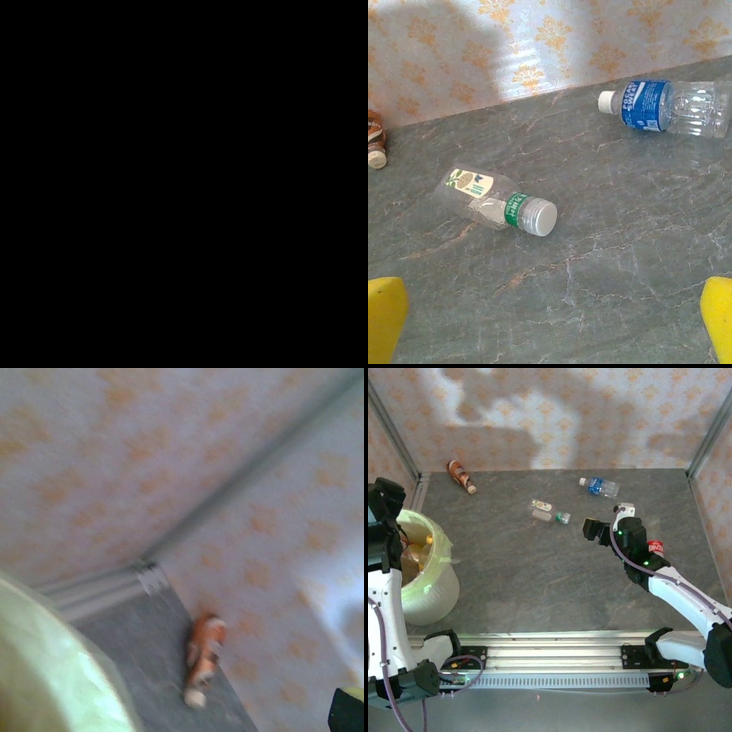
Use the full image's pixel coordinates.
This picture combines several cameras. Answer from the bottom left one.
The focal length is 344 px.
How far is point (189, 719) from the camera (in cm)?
56.7
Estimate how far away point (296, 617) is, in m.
0.57
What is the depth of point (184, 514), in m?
0.62
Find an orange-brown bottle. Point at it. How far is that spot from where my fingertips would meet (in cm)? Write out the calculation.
Where the fingertips would meet: at (159, 705), depth ≈ 9.4 cm
Orange-brown bottle: at (203, 656), depth ≈ 59.1 cm
Forward = object depth - fingertip depth = 59.1 - 9.4 = 49.7 cm
Right of the fingertips ≈ 8.2 cm
Down from the fingertips ≈ 10.0 cm
Straight-line distance = √(forward² + right² + down²) = √(49.7² + 8.2² + 10.0²) = 51.4 cm
